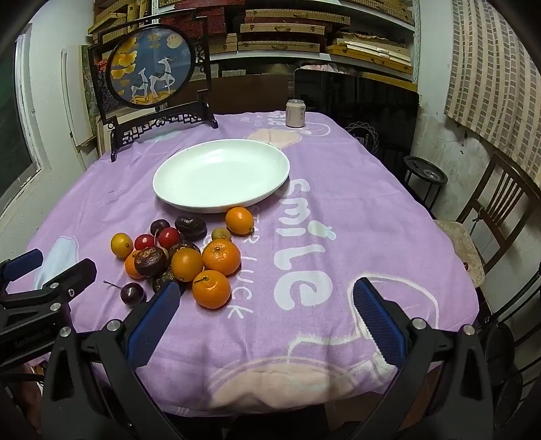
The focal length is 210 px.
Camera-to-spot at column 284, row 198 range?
343 mm
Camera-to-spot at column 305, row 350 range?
164 mm
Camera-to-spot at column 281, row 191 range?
358 mm
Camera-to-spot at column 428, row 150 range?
1182 mm
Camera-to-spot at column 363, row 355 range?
153 mm
